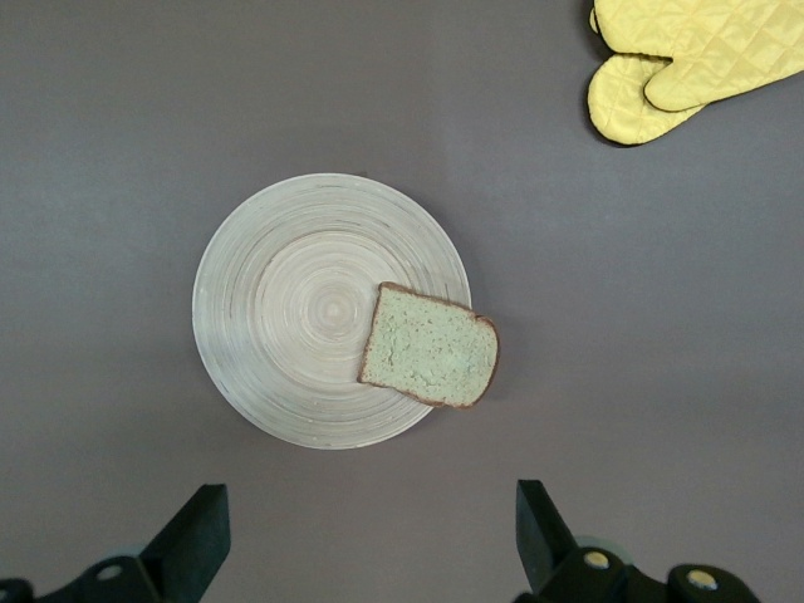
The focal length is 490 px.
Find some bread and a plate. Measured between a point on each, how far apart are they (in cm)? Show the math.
Bread: pixel (431, 351), depth ≈ 51.6 cm
Plate: pixel (294, 266), depth ≈ 55.1 cm
Gap in the image plane ≈ 17.9 cm
Depth gap = 55.1 - 51.6 = 3.5 cm
Straight-line distance = sqrt(gap in the image plane^2 + depth gap^2) = sqrt(17.9^2 + 3.5^2) = 18.2 cm
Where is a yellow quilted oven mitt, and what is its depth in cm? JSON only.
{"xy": [730, 47], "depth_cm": 50.7}
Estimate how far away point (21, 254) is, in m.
0.558
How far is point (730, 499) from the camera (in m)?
0.588
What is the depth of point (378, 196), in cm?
52.0
